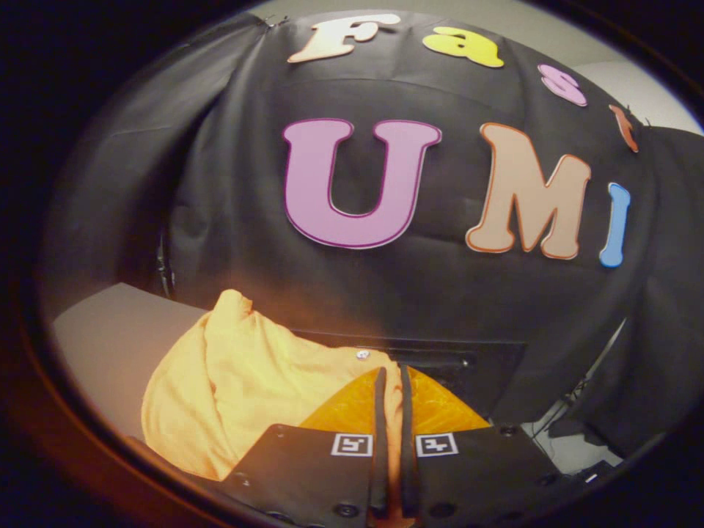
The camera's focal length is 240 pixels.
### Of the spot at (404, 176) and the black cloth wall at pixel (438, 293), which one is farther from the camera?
The black cloth wall at pixel (438, 293).

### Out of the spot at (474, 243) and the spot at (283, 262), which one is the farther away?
The spot at (283, 262).

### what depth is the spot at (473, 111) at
Approximately 13.2 inches.

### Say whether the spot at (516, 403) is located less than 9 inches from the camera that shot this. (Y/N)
N.

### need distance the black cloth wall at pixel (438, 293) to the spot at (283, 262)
Approximately 13.3 inches.

